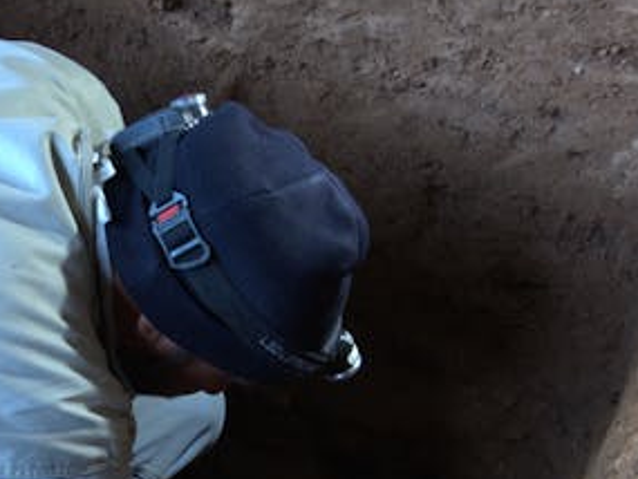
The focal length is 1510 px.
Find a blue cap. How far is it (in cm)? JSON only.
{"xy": [242, 249], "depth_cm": 122.7}
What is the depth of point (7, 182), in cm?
132.2
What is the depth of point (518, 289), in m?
1.79
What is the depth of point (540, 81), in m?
1.63
